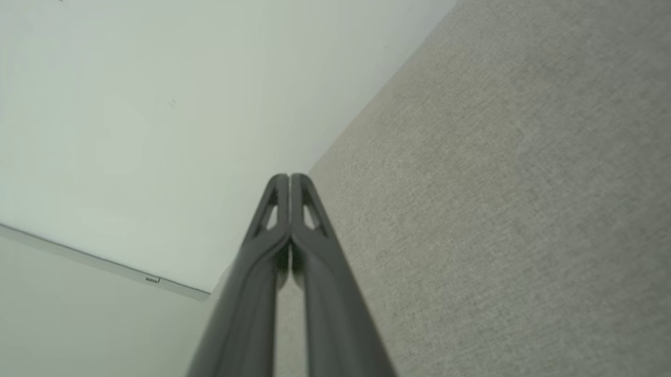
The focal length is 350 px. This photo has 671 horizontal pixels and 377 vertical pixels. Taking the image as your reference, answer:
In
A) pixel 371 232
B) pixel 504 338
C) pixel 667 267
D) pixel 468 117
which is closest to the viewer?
pixel 667 267

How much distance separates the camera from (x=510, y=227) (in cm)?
21.5

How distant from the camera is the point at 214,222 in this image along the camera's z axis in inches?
34.93

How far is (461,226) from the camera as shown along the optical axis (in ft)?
0.80

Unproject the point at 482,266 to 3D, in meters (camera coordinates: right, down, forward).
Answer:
(0.085, 0.045, 0.219)

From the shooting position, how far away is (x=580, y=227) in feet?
0.61

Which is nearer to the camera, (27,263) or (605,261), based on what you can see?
(605,261)

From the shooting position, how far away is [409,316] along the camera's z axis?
0.817ft

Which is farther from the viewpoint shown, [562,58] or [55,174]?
[55,174]

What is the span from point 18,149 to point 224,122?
0.52 m

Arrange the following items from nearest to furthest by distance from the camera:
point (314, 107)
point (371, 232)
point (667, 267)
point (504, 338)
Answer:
point (667, 267) → point (504, 338) → point (371, 232) → point (314, 107)

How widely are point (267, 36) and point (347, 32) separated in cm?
13.8

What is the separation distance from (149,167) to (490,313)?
767 millimetres

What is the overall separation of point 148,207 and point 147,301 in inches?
16.34

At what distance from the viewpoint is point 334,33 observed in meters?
0.58

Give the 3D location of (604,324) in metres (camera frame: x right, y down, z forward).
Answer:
(0.115, 0.058, 0.165)

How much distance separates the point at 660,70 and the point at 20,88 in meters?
0.93

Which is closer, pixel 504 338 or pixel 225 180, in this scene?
pixel 504 338

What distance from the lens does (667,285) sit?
0.15 meters

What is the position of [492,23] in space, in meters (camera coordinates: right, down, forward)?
(0.133, -0.141, 0.306)

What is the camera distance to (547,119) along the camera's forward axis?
0.729 feet

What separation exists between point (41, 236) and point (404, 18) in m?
1.14

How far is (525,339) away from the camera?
18.8 cm
